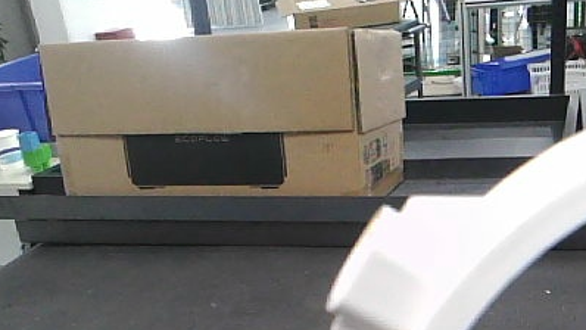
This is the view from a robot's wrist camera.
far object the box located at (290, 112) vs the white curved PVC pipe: box
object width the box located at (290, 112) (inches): 8.5
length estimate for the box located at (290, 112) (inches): 20.1
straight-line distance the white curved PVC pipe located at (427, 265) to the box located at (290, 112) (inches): 35.8
